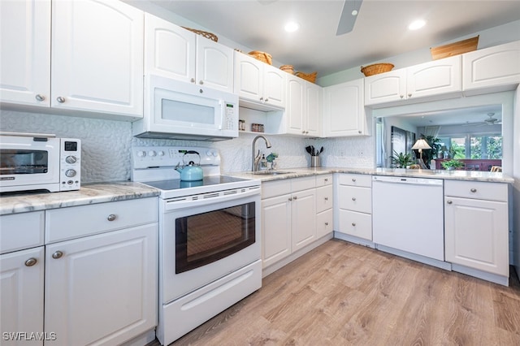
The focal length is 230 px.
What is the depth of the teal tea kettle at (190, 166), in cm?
184.1
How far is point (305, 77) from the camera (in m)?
3.213
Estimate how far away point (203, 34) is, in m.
2.024
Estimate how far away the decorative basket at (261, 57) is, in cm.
250.4
